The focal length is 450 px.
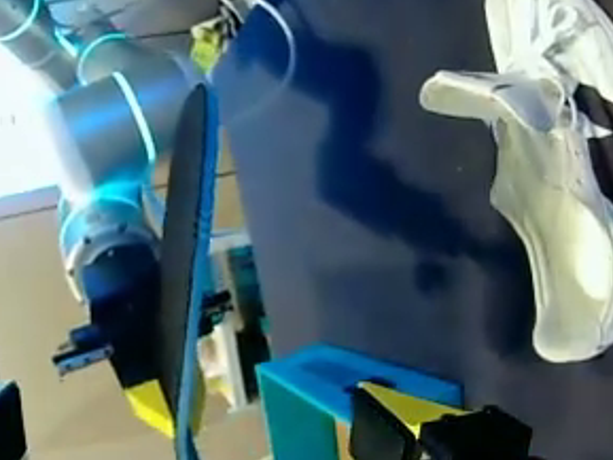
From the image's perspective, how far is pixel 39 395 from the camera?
2170 mm

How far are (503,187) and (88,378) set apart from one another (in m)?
2.607

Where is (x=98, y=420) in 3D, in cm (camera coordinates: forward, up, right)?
(236.6, -120.1, -121.3)

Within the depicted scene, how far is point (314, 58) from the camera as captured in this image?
25.57 inches

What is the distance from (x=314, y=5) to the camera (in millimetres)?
606

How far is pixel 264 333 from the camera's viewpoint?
1.986 m

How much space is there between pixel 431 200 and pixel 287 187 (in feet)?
1.278

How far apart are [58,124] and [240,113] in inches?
24.19

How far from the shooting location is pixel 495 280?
0.437 metres

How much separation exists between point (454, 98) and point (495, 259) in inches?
9.49

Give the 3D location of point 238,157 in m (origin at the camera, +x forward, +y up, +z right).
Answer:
(1.051, 0.171, -0.159)

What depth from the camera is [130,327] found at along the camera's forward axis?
0.286 m

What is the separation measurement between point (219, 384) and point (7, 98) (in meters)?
1.604

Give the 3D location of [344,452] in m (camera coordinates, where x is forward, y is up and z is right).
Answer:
(0.810, -0.432, 0.096)

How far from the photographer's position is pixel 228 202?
2.445 m

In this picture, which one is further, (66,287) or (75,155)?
(66,287)

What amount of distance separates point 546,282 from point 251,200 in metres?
0.807

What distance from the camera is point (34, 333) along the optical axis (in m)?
2.112

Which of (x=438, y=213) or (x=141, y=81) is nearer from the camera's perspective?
(x=141, y=81)

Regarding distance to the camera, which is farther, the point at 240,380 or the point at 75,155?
the point at 240,380

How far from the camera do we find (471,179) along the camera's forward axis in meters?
0.442

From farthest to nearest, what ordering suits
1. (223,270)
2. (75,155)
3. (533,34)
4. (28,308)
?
(28,308)
(223,270)
(75,155)
(533,34)

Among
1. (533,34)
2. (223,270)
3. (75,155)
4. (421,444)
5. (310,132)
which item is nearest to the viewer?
(421,444)
